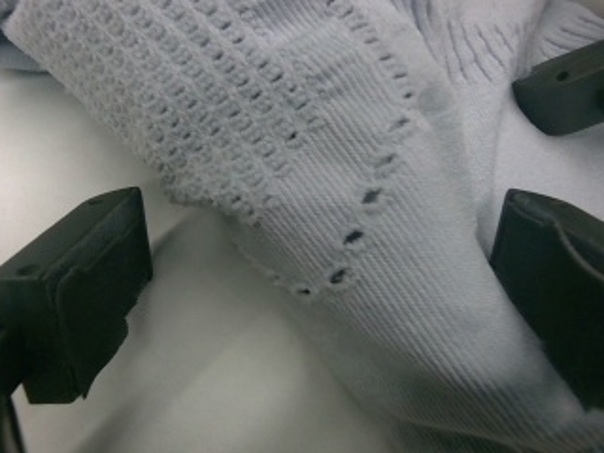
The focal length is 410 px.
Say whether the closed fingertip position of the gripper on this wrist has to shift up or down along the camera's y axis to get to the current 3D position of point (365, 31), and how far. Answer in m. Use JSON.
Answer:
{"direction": "up", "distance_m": 0.039}

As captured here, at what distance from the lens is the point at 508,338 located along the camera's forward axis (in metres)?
0.079

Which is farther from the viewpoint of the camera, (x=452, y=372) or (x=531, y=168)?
(x=531, y=168)

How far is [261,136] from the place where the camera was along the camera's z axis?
75mm

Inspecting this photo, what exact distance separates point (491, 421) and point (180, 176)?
76 mm

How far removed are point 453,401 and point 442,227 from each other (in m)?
0.033

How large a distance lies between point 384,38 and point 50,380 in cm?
8.5

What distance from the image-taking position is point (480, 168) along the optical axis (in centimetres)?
11.6

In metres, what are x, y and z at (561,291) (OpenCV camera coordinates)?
(0.047, 0.012, 0.075)

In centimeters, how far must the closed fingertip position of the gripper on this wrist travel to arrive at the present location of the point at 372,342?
3.8

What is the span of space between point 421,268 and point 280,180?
3.1 centimetres

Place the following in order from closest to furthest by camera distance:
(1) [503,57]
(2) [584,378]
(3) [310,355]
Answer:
(2) [584,378], (3) [310,355], (1) [503,57]

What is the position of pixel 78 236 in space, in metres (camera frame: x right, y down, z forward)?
(-0.041, 0.002, 0.073)

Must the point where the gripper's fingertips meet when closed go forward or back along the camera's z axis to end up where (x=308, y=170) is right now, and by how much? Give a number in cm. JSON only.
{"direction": "back", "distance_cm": 3.7}

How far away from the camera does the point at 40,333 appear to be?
0.208ft

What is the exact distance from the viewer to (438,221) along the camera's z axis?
0.079 metres

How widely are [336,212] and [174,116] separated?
36mm

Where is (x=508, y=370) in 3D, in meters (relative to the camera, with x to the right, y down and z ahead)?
(0.038, 0.027, 0.076)

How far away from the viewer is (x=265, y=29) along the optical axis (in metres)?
0.076

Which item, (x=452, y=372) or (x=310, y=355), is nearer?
(x=452, y=372)

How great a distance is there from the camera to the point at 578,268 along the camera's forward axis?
0.072m

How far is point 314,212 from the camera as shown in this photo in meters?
0.075

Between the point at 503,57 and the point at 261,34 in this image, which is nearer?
the point at 261,34

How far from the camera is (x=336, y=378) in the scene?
98mm

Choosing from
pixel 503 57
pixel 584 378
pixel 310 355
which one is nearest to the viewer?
pixel 584 378

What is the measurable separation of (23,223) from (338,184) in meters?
0.090

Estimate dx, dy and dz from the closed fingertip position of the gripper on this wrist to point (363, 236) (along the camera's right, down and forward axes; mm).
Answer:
(4, 0, -37)
